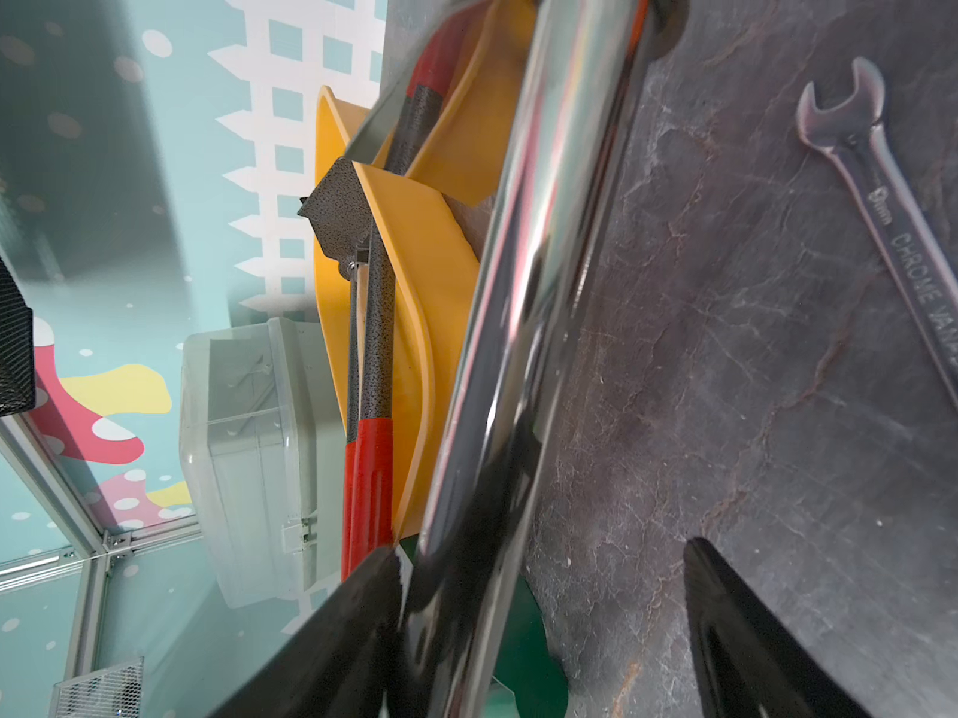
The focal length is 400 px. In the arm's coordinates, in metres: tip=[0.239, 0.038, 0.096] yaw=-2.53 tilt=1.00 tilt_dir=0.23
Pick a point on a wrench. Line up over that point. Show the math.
Wrench: pixel (943, 298)
Spot straight below the gripper: (746, 476)
Error right in the picture ≈ 0.045 m
Error up in the picture ≈ 0.061 m
Picture right, in the arm's axes = (cos(yaw), sin(yaw)) = (cos(-2.53), sin(-2.53)) = (-0.819, -0.574)
Picture up, in the arm's axes = (-sin(yaw), cos(yaw)) = (0.574, -0.819)
Move = error right * picture right + error up * picture up = 0.045 * (-0.819, -0.574) + 0.061 * (0.574, -0.819) = (-0.002, -0.076) m
Goal = tip + move = (0.239, 0.038) + (-0.002, -0.076) = (0.237, -0.038) m
Distance to move = sqrt((-0.002)^2 + (-0.076)^2) = 0.076 m
Lined up before moving (within 0.02 m)? 0.076 >= 0.02, so no
